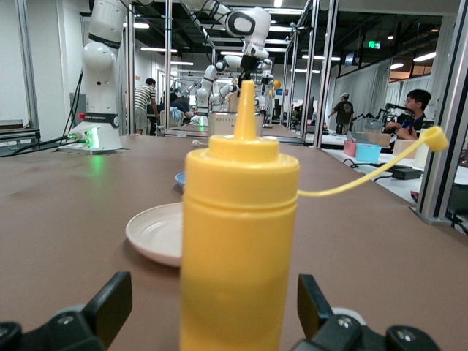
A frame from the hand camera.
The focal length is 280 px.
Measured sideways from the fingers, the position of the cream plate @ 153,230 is 0.107 meters left.
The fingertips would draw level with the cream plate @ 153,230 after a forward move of 0.250 meters.
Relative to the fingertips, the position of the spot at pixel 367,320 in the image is lower.
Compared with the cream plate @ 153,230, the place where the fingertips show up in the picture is lower.
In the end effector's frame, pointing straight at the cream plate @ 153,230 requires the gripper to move down.
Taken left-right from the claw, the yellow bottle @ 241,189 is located 0.013 meters right.
